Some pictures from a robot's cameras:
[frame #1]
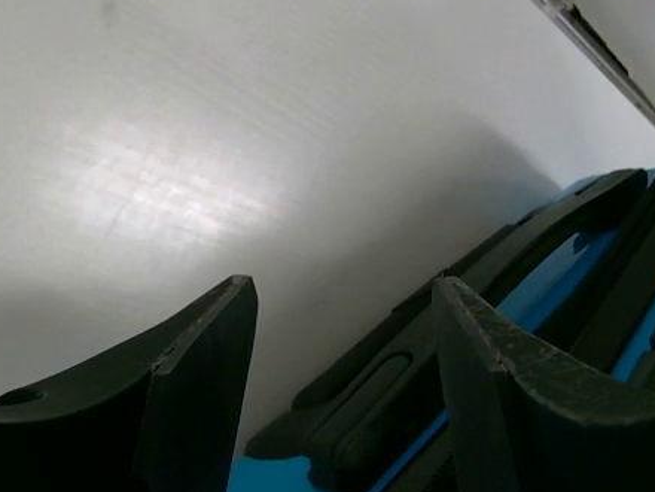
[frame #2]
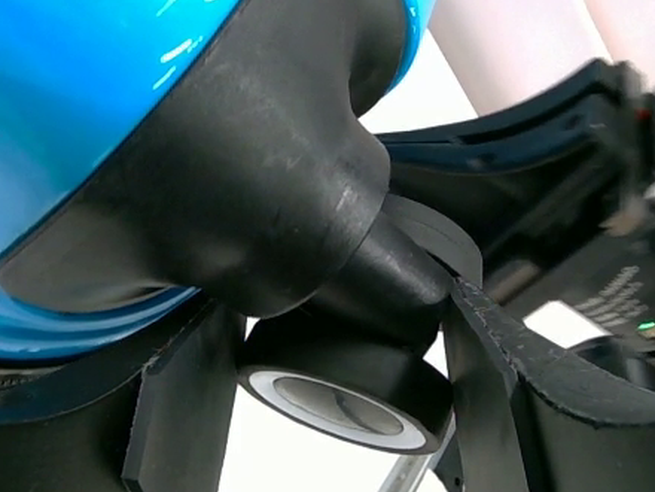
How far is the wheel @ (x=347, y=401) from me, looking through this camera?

Roughly 5.3 inches.

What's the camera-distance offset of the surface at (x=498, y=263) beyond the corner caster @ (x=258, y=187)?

The gap is 4.6 inches.

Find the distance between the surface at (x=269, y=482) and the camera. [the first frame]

The surface at (x=269, y=482) sits about 8.1 inches away.

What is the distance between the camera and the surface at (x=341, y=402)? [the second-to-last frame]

Maybe 8.6 inches.

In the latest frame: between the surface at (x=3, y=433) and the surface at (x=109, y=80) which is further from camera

The more distant is the surface at (x=109, y=80).

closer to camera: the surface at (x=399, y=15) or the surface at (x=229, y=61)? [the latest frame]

The surface at (x=229, y=61), I think.

